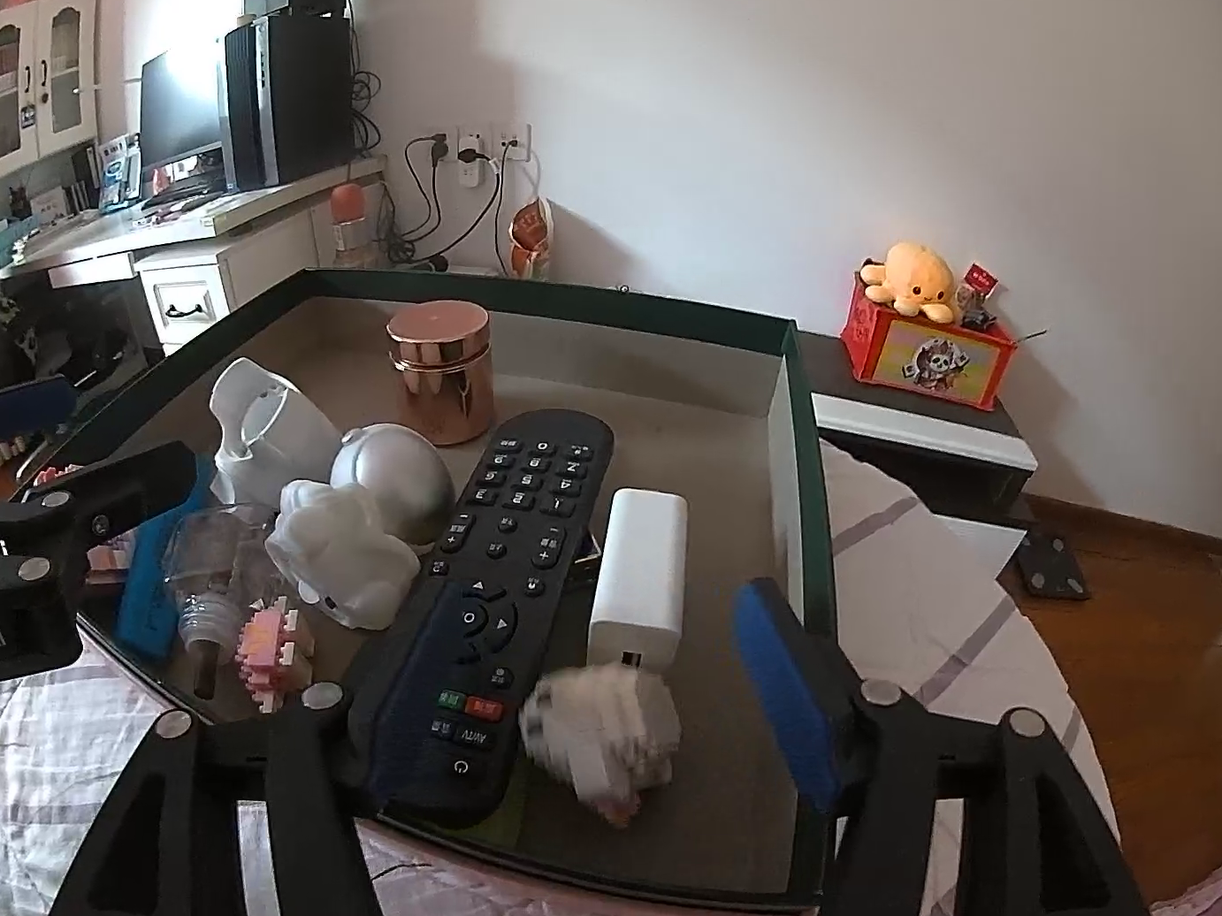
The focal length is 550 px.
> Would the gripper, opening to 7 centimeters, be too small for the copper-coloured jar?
no
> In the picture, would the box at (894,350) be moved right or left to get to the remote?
left
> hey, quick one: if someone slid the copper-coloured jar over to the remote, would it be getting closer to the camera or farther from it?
closer
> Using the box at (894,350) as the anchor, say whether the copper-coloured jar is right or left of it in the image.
left
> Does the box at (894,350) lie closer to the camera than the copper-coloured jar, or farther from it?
farther
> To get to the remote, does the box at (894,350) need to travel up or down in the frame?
down
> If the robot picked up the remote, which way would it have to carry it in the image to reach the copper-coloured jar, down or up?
up
